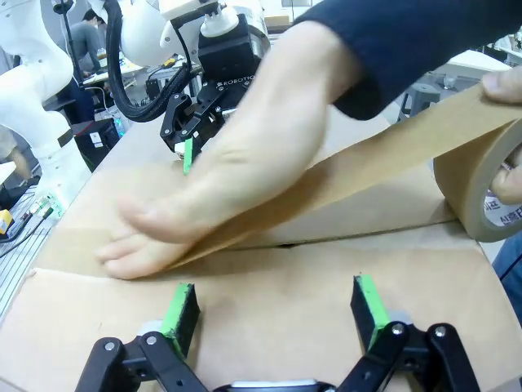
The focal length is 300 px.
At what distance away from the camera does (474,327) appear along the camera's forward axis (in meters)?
0.13

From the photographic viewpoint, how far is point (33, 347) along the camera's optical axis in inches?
5.51

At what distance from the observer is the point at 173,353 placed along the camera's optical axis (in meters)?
0.09

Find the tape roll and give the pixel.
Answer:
(483, 184)

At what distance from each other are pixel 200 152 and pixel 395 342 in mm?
221

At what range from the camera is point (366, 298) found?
0.370 ft

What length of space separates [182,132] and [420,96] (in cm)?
235.6

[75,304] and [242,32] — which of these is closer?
[75,304]

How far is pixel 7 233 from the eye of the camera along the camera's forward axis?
0.58 metres

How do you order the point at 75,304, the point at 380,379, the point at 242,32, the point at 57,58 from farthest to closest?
the point at 57,58, the point at 242,32, the point at 75,304, the point at 380,379

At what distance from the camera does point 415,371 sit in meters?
0.09

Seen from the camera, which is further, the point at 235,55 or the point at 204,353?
the point at 235,55

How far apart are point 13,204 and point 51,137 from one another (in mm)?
472

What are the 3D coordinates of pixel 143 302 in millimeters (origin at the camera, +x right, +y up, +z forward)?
(-75, -62, 169)

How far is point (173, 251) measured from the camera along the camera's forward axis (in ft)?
0.63

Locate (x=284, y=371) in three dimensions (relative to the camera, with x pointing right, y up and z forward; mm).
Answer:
(11, -84, 130)

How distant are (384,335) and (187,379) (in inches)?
2.71

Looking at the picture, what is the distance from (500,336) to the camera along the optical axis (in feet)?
0.39
